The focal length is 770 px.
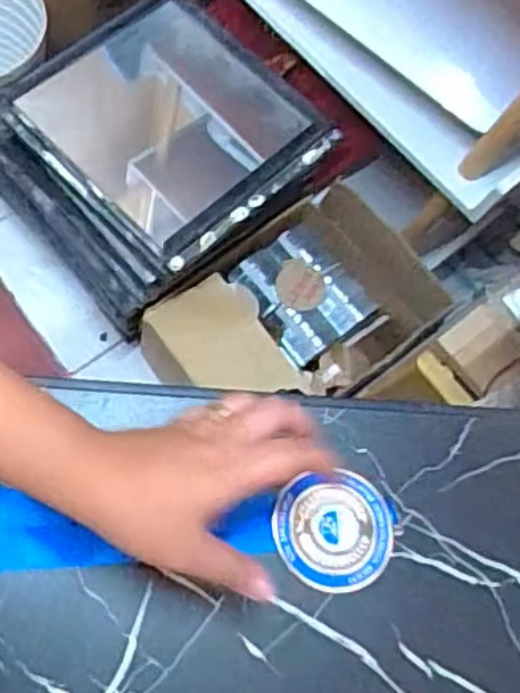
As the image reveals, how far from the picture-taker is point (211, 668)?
48.3 cm

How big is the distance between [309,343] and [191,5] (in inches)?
22.07

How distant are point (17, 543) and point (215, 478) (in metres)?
0.15

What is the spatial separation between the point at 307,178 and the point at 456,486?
733 millimetres

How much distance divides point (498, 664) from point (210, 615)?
0.18 m

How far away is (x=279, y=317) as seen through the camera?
1.23 m

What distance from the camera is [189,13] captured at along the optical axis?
1.18 m

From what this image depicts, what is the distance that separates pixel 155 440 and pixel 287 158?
725 millimetres

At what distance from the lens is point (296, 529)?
511 millimetres

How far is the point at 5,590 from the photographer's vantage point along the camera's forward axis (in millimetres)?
468

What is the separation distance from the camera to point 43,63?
3.370 feet

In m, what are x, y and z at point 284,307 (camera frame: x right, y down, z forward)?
(0.032, -0.065, 1.230)

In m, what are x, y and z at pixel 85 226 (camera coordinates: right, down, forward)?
(-0.252, -0.173, 1.073)

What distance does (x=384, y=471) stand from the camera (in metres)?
0.54

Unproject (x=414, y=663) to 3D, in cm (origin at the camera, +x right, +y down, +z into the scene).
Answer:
(8.9, 18.9, 50.6)

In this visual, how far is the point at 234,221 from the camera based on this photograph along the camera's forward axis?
41.00 inches

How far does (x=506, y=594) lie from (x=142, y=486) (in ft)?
0.86

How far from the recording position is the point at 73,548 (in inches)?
18.97
